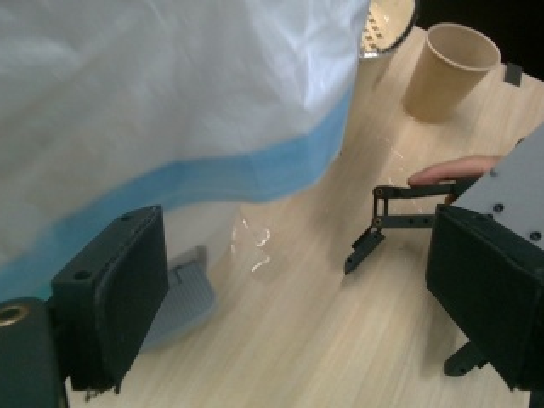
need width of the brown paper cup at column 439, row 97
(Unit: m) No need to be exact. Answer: ~0.06 meters.
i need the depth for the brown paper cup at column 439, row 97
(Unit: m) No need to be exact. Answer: ~0.37 meters.
